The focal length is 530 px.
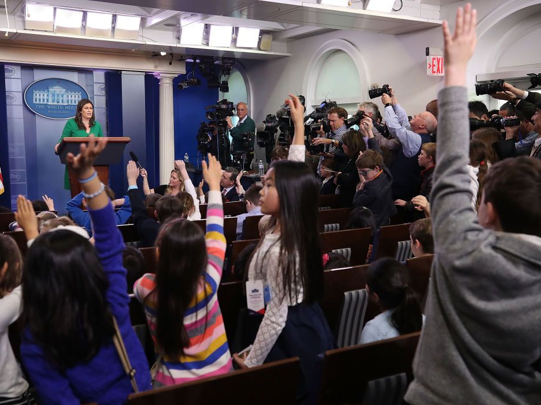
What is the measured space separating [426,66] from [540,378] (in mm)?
5751

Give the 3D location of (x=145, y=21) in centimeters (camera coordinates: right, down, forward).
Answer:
(-180, -261, 761)

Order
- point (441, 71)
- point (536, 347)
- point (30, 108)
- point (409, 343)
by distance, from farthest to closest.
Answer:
point (30, 108) > point (441, 71) > point (409, 343) > point (536, 347)

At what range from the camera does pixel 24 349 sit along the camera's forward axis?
1.30 metres

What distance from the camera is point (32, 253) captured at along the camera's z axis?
128 centimetres

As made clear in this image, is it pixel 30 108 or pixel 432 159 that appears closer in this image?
pixel 432 159

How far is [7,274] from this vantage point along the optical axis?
5.69ft

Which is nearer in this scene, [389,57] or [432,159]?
[432,159]

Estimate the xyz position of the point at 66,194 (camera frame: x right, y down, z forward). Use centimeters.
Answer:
(-355, -15, 921)

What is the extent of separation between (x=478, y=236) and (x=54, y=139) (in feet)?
29.4

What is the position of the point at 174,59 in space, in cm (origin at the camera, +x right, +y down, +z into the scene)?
(-164, -245, 905)

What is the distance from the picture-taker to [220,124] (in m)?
8.83

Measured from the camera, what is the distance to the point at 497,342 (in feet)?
3.33

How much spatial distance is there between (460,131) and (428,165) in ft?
10.6

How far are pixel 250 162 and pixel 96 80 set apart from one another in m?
3.03

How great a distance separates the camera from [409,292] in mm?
1885

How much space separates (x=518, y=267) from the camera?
3.22 ft

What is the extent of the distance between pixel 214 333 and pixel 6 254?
702 millimetres

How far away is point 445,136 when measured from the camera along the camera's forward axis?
3.46ft

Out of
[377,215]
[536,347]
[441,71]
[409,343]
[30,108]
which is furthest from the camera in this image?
[30,108]

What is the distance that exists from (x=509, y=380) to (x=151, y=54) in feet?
28.5

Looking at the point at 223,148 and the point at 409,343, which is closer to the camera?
the point at 409,343

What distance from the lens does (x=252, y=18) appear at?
5.78 m
